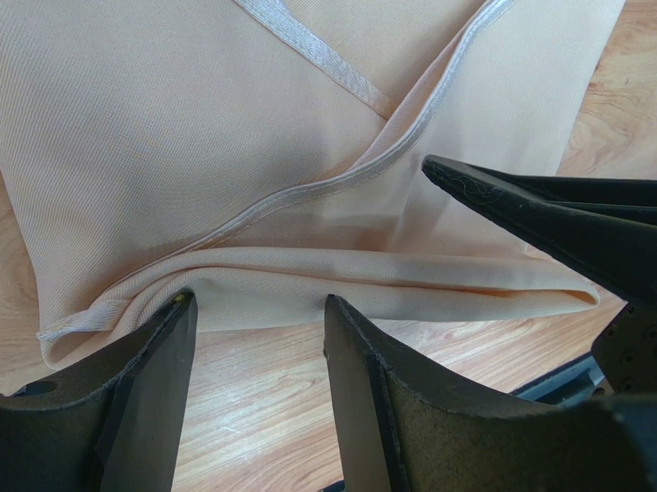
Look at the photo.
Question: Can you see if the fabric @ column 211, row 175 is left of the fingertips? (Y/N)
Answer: Y

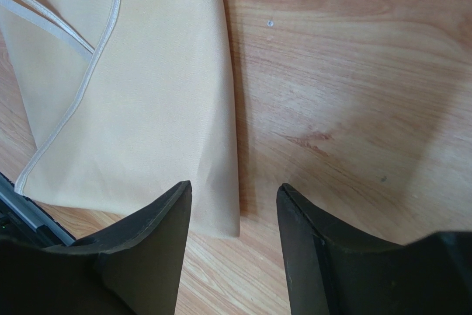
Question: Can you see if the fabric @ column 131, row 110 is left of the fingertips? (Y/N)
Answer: Y

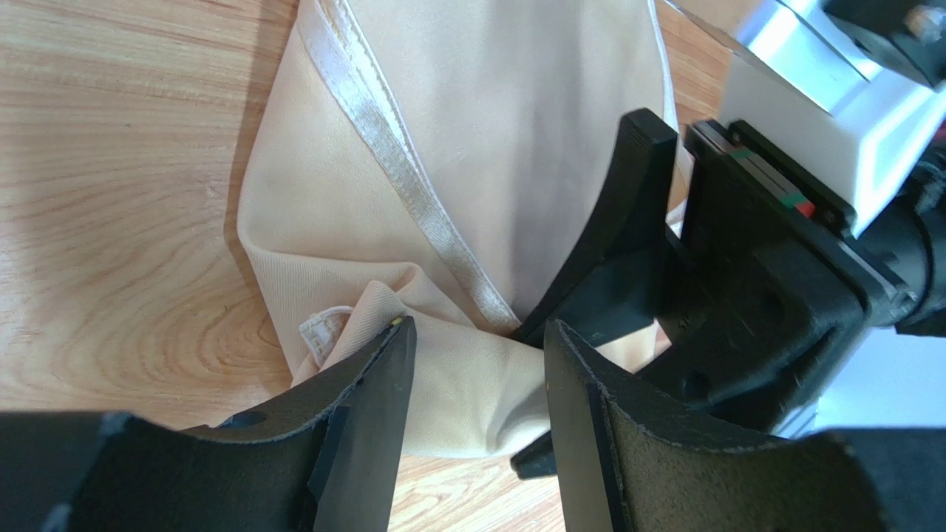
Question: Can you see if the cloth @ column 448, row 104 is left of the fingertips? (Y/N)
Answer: Y

